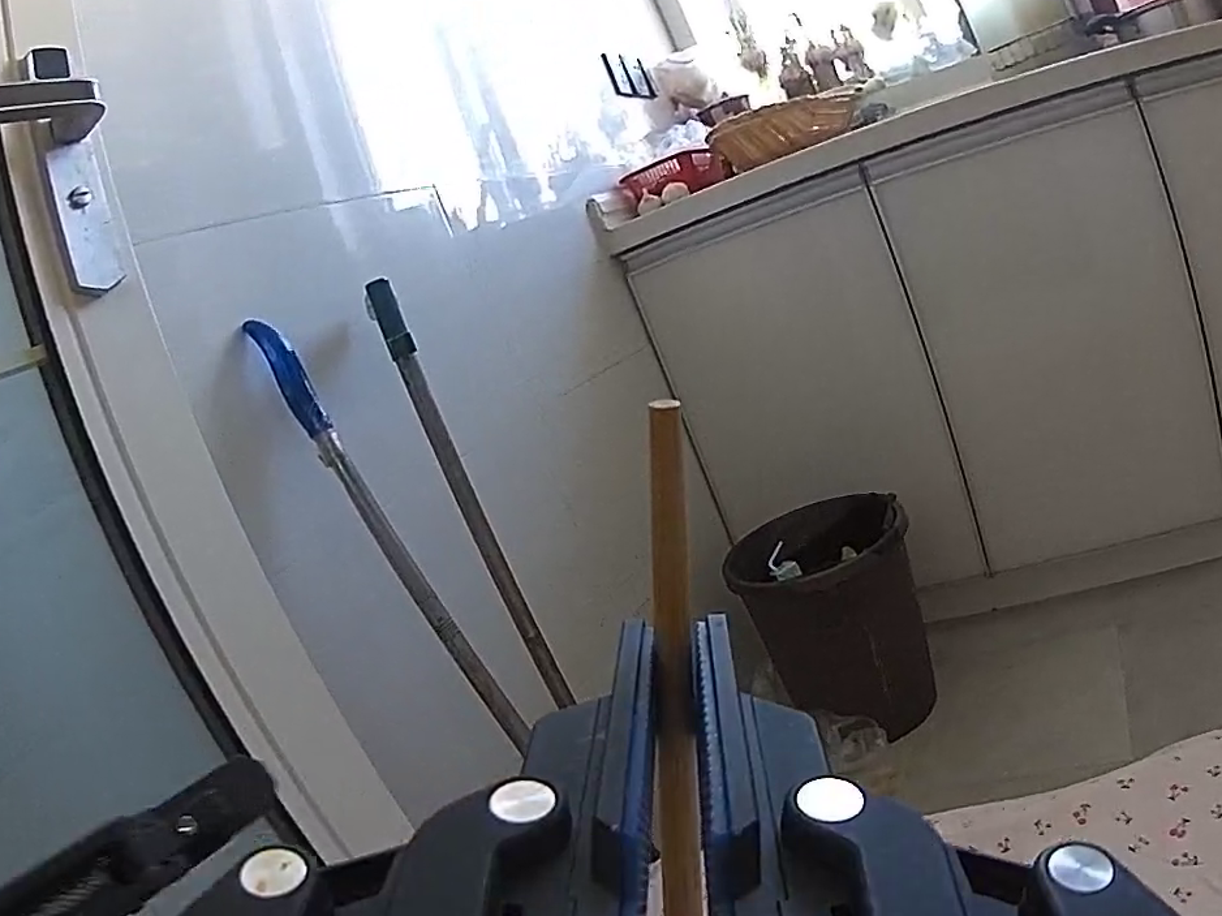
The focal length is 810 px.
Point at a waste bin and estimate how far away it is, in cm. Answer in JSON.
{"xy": [839, 628], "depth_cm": 98.2}
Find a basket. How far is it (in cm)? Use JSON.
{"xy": [782, 128], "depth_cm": 116.2}
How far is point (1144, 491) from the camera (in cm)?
104.7
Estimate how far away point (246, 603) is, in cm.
44.7
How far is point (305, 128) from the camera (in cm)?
72.0
